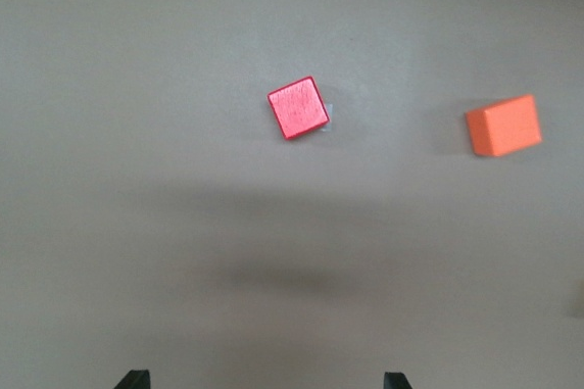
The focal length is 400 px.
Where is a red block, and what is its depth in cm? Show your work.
Pixel: (298, 107)
Edges: (288, 85), (308, 131)
Span in pixels = √((308 - 288)² + (131 - 85)²) = 50 px
True span ≈ 4.9 cm
Distance = focal length · true span / span in pixels = 400 · 4.9 / 50 = 39.2 cm
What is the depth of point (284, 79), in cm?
43.5
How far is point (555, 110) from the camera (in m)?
0.439
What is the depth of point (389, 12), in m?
0.418
